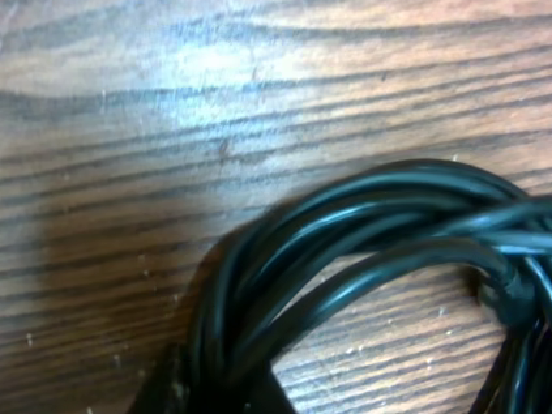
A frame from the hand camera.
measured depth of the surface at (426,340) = 0.120 meters
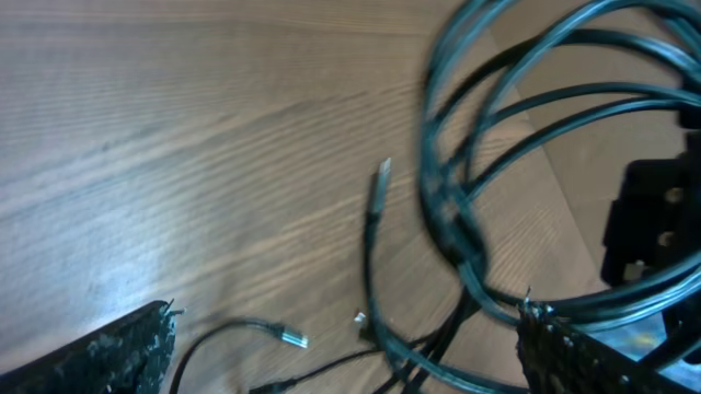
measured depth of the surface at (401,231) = 0.442 meters
